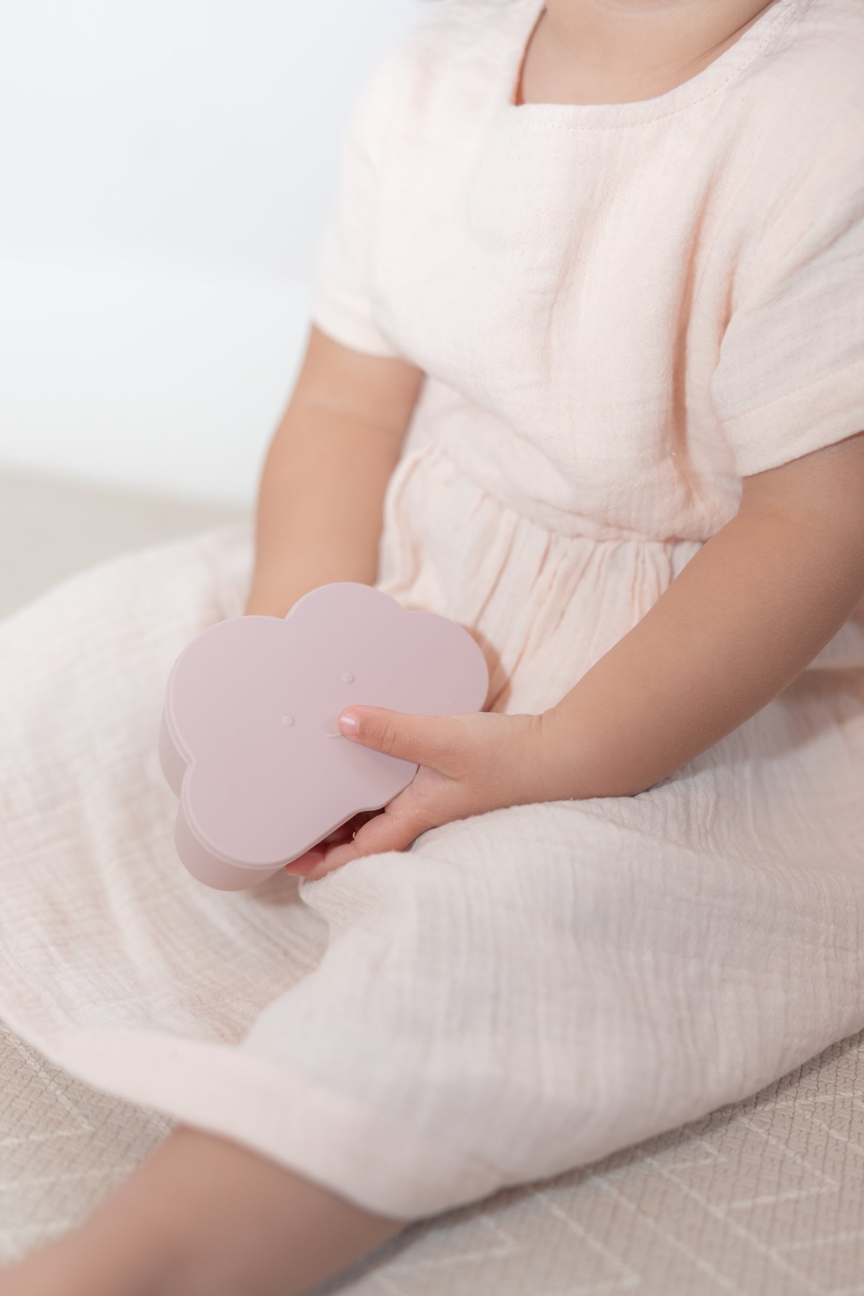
[request] Measured side to side, is the pink cloud-shaped lid at (289, 722) larger than 5 cm?
[1] No [2] Yes
[reply] [2] Yes
[request] Guess how far the pink cloud-shaped lid at (289, 722) is from the lens.
[1] 63.1 cm [2] 128.2 cm
[reply] [1] 63.1 cm
